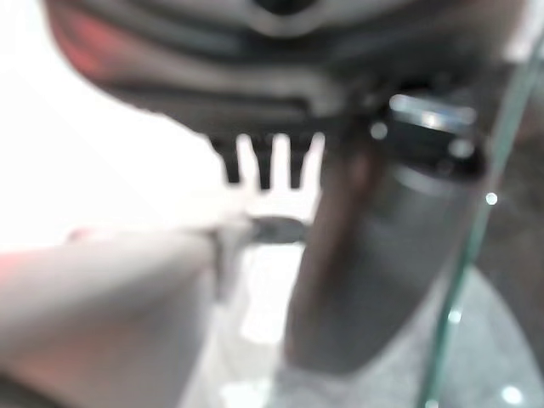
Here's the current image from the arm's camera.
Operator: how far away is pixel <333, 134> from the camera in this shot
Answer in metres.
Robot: Around 0.067 metres.
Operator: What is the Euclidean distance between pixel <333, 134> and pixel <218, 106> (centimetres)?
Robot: They're about 2.9 centimetres apart.
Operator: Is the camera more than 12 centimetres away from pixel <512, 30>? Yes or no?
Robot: No.
